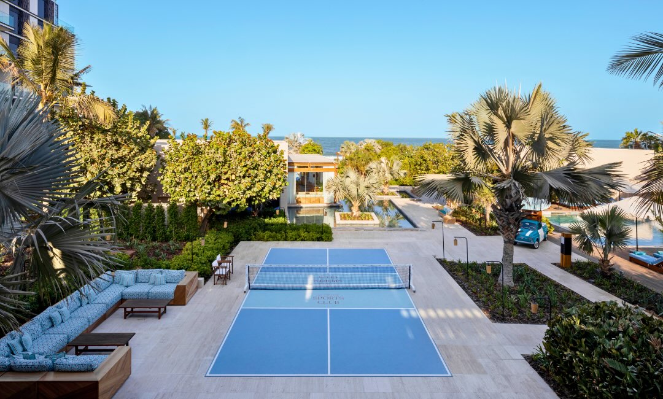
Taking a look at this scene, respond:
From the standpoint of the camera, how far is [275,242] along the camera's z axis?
2016 cm

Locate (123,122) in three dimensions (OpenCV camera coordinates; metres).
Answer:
(-10.22, -3.79, 21.17)

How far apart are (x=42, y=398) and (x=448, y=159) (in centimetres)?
3068

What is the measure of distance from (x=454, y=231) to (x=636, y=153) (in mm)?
15132

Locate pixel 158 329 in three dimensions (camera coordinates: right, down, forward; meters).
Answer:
(-4.23, 3.18, 10.53)

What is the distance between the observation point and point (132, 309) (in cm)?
1149

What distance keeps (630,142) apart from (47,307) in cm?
5113

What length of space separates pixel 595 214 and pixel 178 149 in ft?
54.9

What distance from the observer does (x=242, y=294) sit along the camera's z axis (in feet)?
43.2

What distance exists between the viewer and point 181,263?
14.1 m

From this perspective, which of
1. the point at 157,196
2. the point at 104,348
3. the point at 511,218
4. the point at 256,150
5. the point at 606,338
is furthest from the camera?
the point at 157,196

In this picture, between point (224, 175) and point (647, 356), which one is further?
point (224, 175)

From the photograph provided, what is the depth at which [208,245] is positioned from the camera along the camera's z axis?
1662 centimetres

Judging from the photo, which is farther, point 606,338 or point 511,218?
point 511,218

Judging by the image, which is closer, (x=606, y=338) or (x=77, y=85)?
(x=606, y=338)

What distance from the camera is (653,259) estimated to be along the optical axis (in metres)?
15.6

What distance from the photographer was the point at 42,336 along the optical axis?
891 cm

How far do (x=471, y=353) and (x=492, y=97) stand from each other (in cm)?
734

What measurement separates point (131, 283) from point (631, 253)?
17.8 meters

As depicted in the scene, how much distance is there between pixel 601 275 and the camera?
14.5 metres

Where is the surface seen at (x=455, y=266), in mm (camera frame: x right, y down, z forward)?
(4673, 2504, 16188)

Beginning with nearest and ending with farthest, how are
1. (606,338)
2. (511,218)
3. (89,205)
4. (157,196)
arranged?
(89,205), (606,338), (511,218), (157,196)

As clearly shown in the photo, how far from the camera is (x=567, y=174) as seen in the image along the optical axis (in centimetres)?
1145
